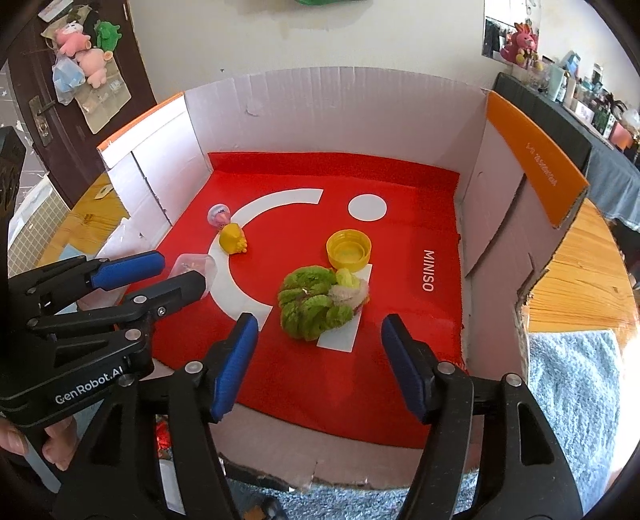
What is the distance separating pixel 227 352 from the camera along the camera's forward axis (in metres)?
0.083

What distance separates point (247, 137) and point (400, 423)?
0.258m

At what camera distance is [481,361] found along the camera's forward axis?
102 millimetres

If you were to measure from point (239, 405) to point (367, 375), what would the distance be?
0.071 meters

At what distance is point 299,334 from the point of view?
127 mm

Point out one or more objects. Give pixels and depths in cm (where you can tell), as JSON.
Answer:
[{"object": "lettuce toy", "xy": [316, 304], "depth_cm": 12.6}, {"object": "clear case", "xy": [192, 264]}, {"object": "yellow cap", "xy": [348, 249], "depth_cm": 16.9}]

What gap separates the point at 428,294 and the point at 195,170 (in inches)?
9.96

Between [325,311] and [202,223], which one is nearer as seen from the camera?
[325,311]

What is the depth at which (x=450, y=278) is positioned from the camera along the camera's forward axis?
151 millimetres

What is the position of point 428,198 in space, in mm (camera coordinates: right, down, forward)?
(97, -50, 198)

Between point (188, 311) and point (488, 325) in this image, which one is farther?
point (188, 311)

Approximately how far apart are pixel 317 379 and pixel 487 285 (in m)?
0.114

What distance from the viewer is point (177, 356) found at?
0.432ft

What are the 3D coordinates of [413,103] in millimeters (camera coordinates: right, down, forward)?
(72, -115, 151)

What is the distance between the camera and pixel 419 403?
64 mm

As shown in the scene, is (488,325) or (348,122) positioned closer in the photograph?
(488,325)

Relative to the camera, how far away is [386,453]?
87 mm

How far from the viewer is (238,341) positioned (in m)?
0.092
